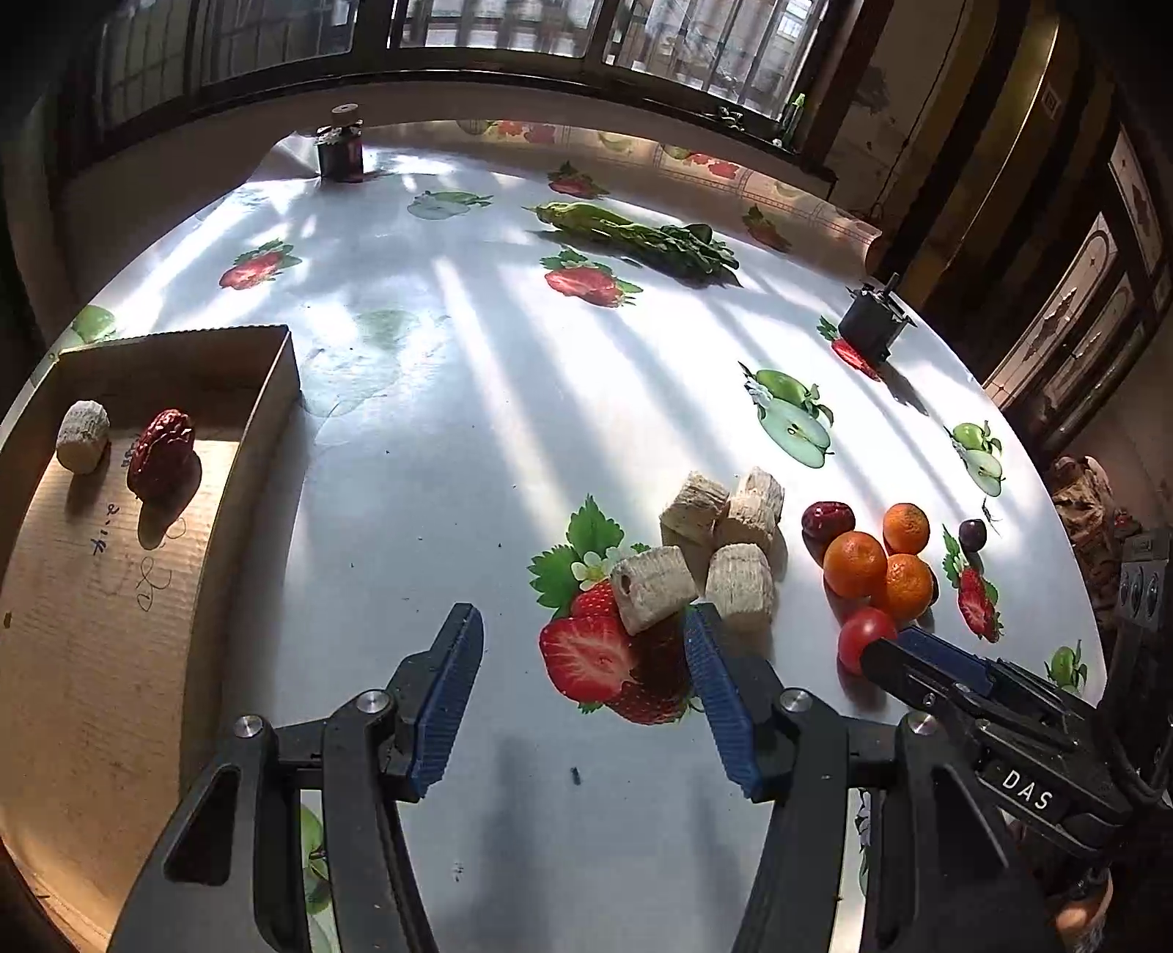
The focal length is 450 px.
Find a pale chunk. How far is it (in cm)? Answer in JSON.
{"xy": [653, 583], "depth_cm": 14.9}
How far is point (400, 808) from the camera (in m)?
0.110
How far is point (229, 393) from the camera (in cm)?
17.8
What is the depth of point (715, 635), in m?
0.101
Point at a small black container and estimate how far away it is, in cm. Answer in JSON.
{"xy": [873, 319], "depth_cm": 35.1}
